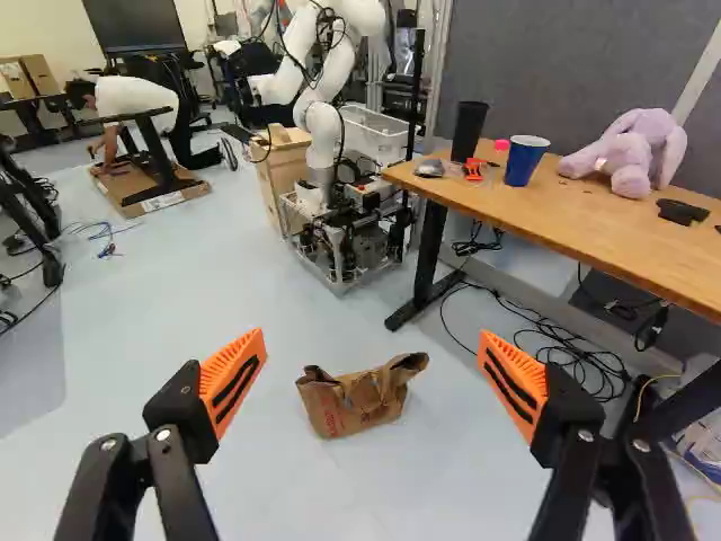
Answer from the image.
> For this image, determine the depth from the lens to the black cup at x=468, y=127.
I'd estimate 78.5 cm.
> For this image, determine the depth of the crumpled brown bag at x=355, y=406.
I'd estimate 80.7 cm.
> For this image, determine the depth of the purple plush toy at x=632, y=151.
I'd estimate 68.1 cm.
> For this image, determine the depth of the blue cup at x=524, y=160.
I'd estimate 68.8 cm.
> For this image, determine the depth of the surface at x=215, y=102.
I'd estimate 555.8 cm.
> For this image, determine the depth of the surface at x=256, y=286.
I'd estimate 143.8 cm.
